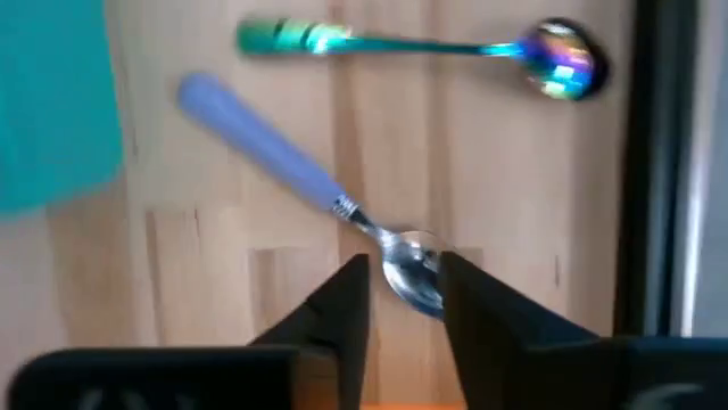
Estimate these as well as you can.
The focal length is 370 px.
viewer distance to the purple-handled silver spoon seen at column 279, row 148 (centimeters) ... 16.4
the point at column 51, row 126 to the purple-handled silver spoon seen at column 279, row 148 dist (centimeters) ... 9.9
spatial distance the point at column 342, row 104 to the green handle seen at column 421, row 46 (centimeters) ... 4.3
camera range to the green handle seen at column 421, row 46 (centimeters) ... 16.1
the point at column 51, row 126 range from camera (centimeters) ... 15.9
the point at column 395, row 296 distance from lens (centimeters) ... 18.0
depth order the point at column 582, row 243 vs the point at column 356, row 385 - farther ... point at column 582, row 243
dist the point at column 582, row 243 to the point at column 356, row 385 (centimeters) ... 15.3
